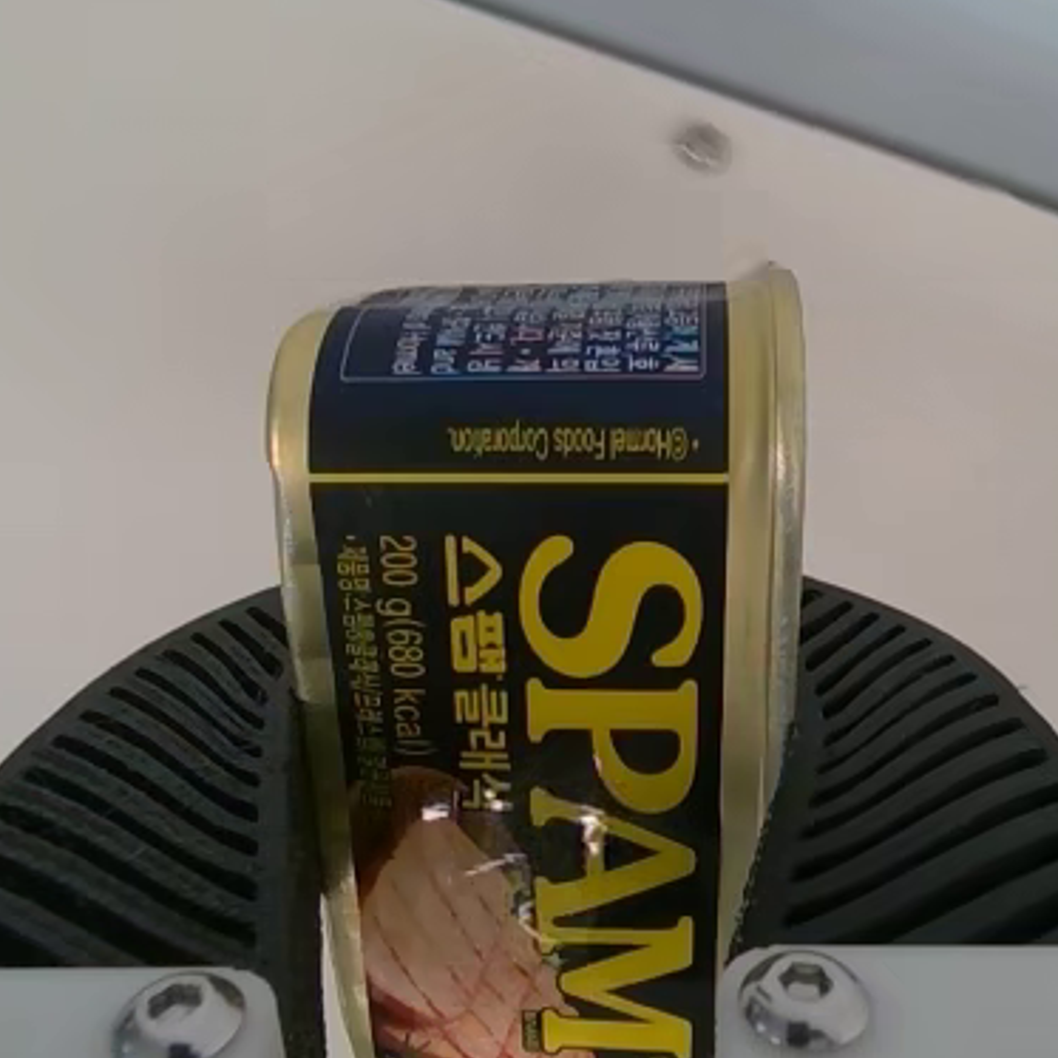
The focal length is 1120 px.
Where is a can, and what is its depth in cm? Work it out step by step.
Position in the image: (540, 483)
Edge pixels: (296, 677), (792, 677)
Span in the image = 792 − 296 = 496 px
Physical span ≈ 4.4 cm
Distance = focal length × physical span / span in the image = 1120 × 4.4 / 496 = 9.9 cm
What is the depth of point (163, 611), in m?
0.28
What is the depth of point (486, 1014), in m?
0.11
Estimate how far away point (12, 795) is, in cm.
8.7
